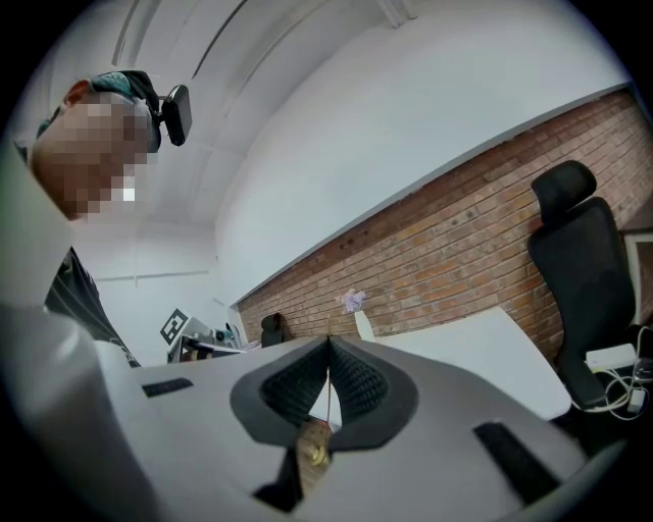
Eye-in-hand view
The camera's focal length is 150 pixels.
How far are the spot at pixel (464,208) and the spot at pixel (228,334) from each other in millimeters?
2647
How far are the spot at pixel (224,278) and the spot at pixel (431,227) from each other in millimeters?
2827
How far are the spot at pixel (206,148) and the spot at pixel (401,215) from each other in millimeters?
2366
Which has more distance from the camera: the spot at pixel (206,148) or the spot at pixel (224,278)?
spot at pixel (224,278)
What distance is the spot at pixel (431,227) from the camera at in millimeters?
696
Looking at this photo, would you say the spot at pixel (464,208) is nearer to the camera than the spot at pixel (401,215)? (Y/N)
Y.
Pick the nearer of the spot at pixel (228,334) and the spot at pixel (310,240).
spot at pixel (310,240)
